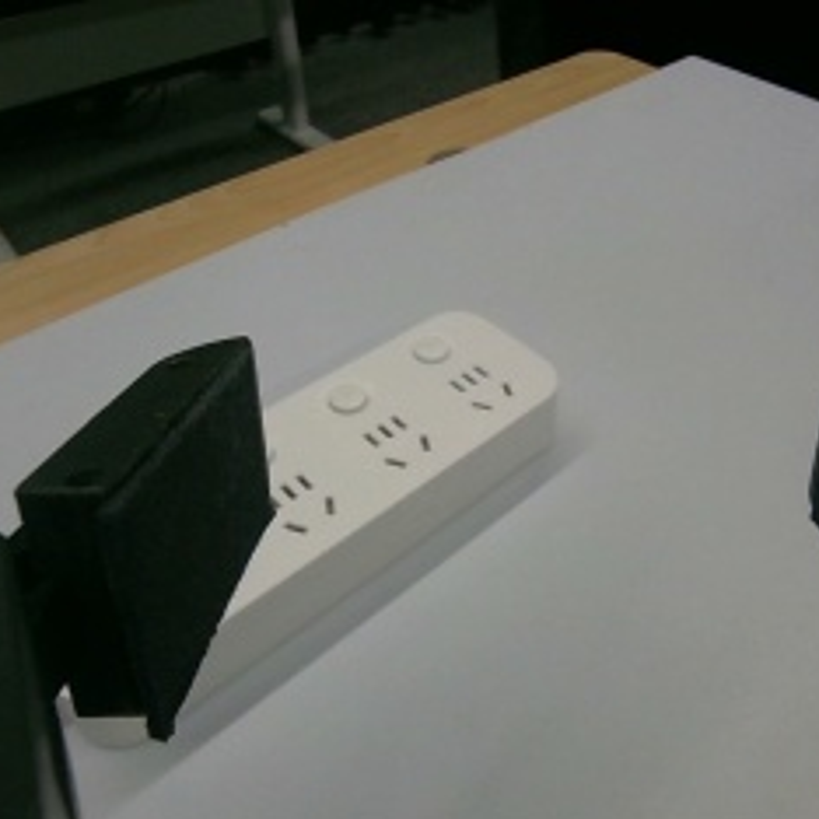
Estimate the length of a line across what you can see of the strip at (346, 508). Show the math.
Physical span ≈ 7.3 cm
Opposite edges: (272, 408), (387, 563)
Span in the image = sqrt((387 - 272)^2 + (563 - 408)^2) = 193 px
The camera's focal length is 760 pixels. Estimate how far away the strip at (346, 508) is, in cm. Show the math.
Distance from the camera = focal length * physical span / span in the image = 760 * 7.3 / 193 = 28.7 cm
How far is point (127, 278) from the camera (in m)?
0.412
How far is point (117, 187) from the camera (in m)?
1.648
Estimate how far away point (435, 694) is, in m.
0.244
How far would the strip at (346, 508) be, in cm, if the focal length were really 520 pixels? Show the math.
Distance from the camera = focal length * physical span / span in the image = 520 * 7.3 / 193 = 19.7 cm
